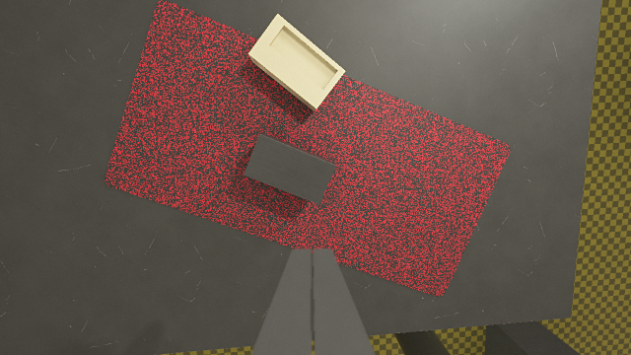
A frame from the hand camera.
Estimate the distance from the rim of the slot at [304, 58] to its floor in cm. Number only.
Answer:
0.8
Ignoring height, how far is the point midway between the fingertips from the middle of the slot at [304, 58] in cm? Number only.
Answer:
14.3
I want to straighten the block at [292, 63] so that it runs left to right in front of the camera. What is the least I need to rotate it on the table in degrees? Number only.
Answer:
38
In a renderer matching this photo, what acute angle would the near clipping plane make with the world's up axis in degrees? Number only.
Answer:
80
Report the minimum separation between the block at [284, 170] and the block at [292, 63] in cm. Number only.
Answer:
6.1
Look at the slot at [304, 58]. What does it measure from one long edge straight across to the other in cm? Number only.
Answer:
3.3
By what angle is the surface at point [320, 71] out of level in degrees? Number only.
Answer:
0
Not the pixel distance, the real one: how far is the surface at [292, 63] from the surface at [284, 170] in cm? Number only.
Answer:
15.0
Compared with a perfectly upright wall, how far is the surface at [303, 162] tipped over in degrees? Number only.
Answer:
90
